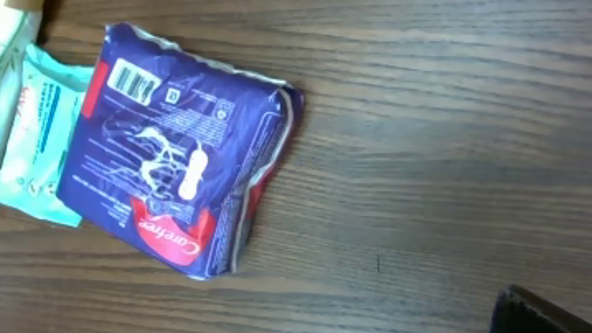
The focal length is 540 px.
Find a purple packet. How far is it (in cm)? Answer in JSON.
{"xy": [175, 154], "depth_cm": 31.6}
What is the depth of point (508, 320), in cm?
8.8
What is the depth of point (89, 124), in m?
0.34
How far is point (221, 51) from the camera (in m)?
0.36
